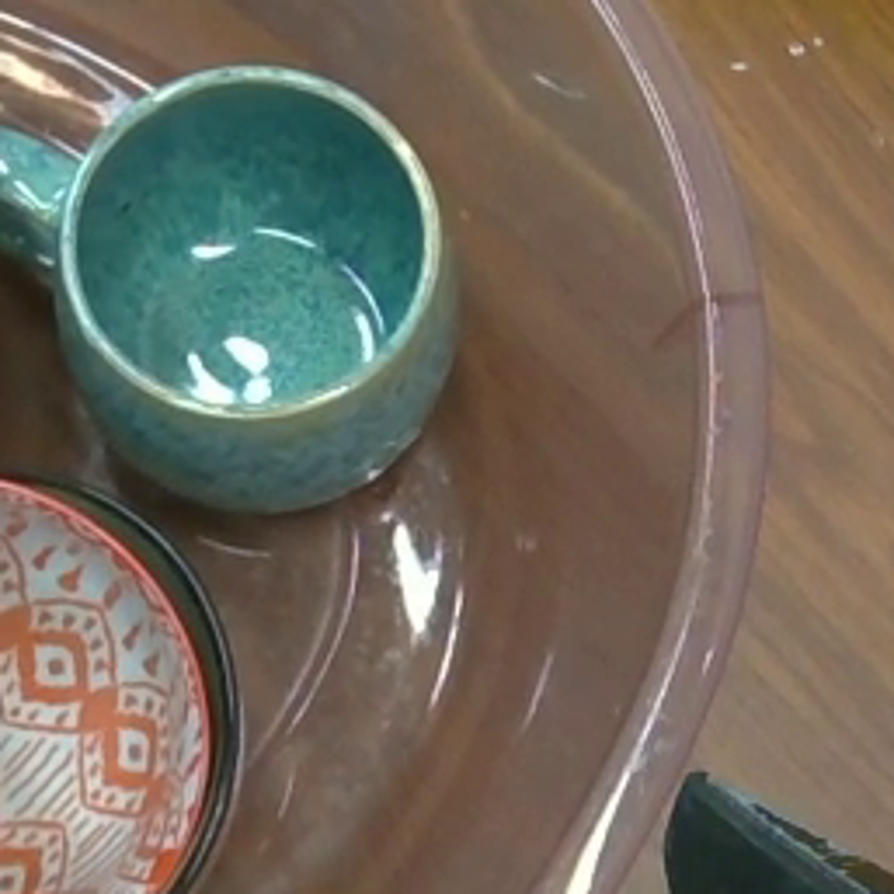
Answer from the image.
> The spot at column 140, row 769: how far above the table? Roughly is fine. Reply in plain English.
The spot at column 140, row 769 is 7 centimeters above the table.
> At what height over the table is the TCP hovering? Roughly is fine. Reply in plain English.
The fingertips are 25 centimeters off the table.
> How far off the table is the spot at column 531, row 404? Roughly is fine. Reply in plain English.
Relative to the table, the height of the spot at column 531, row 404 is 0 centimeters.
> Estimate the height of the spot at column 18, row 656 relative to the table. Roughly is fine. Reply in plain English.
Measured up from the table, the spot at column 18, row 656 is at 8 centimeters.
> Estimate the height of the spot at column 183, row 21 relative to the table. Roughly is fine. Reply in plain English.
Measured up from the table, the spot at column 183, row 21 is at 3 centimeters.
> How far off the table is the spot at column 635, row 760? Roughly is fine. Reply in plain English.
The spot at column 635, row 760 is 16 centimeters above the table.
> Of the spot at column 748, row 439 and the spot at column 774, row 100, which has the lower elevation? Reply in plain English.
Of the spot at column 748, row 439 and the spot at column 774, row 100, the spot at column 774, row 100 is lower.
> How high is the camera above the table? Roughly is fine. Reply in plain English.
The lens's height over the table is 40 centimeters.
